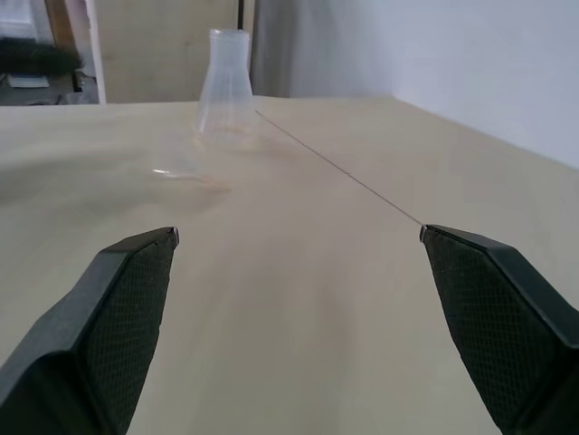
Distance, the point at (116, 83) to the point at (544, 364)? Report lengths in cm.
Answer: That's roughly 105.4cm.
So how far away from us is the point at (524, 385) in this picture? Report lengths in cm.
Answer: Estimated at 6.2cm.
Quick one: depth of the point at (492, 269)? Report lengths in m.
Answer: Estimated at 0.070m.
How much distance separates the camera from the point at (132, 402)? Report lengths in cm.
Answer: Roughly 7.2cm.
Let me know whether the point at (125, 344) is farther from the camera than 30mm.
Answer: yes
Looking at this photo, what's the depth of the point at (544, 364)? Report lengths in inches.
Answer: Its depth is about 2.3in.
